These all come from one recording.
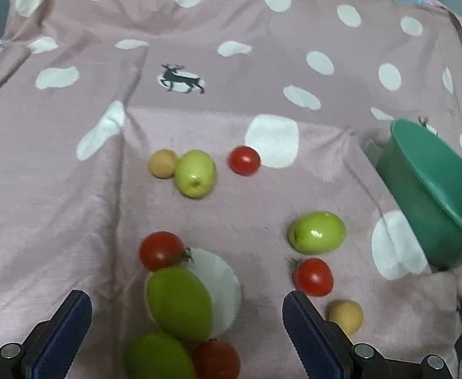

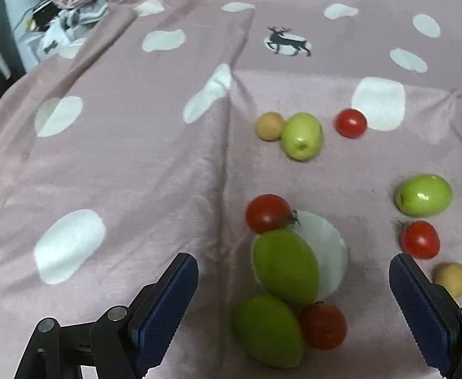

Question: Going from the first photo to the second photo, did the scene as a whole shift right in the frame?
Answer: Yes.

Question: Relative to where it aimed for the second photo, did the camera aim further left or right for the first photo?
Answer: Right.

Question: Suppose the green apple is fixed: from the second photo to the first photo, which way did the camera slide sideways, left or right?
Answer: Right.

